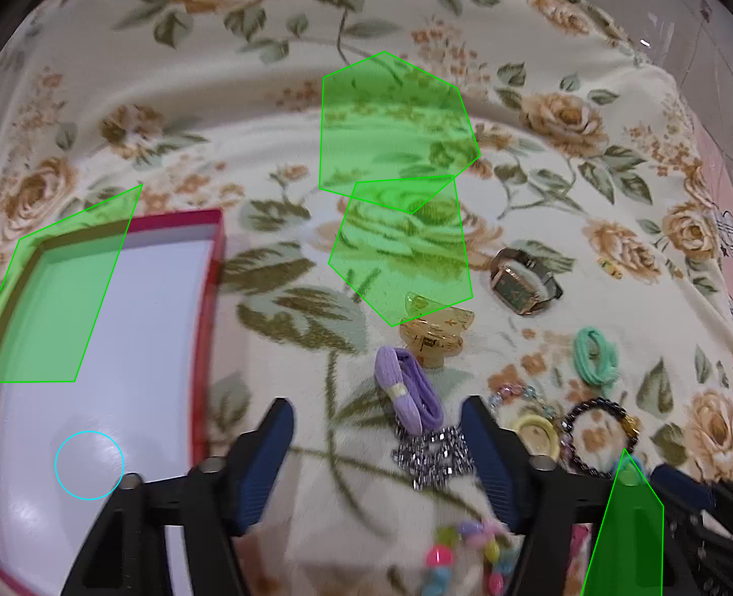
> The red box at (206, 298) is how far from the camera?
around 6.8 inches
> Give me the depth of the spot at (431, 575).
around 3.8 inches
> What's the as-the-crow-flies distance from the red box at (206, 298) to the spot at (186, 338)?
around 1.2 inches
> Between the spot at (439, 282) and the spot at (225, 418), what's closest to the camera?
the spot at (225, 418)
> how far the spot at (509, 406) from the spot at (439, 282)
around 3.8 inches
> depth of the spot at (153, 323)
around 6.9 inches
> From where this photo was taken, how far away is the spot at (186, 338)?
around 6.9 inches
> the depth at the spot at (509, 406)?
around 6.4 inches
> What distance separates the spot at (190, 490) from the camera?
around 2.3 inches
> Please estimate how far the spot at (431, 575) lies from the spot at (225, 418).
around 5.2 inches
